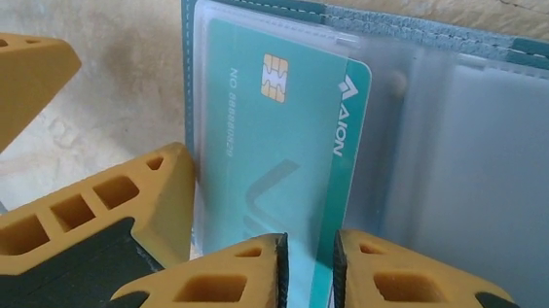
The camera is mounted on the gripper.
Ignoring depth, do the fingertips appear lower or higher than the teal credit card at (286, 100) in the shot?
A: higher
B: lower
B
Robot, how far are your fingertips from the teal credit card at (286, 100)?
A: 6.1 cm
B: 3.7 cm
B
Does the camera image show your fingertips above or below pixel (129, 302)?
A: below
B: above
B
